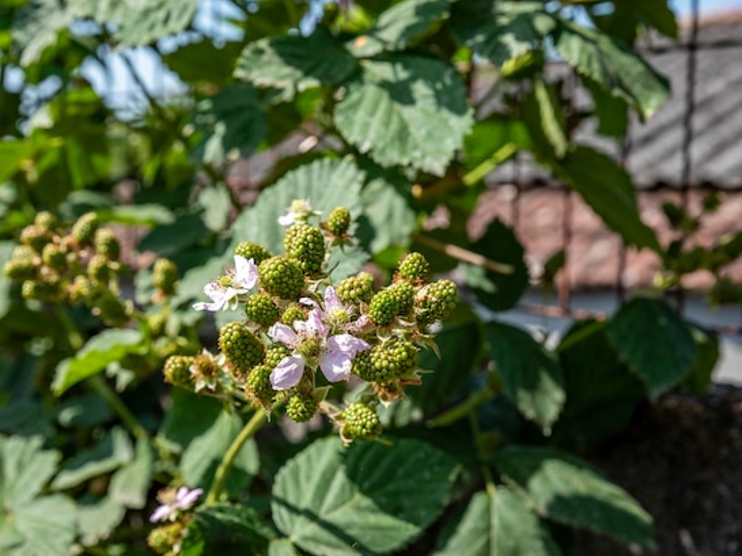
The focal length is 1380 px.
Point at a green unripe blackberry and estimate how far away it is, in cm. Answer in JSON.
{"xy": [241, 347], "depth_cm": 34.2}
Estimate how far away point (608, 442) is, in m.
0.595
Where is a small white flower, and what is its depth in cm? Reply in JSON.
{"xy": [230, 286], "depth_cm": 35.9}
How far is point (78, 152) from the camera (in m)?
0.721
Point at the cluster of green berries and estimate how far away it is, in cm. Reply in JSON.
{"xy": [315, 326], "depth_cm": 33.3}
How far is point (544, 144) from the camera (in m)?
0.540
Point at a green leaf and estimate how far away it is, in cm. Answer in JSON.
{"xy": [574, 494], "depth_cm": 48.8}
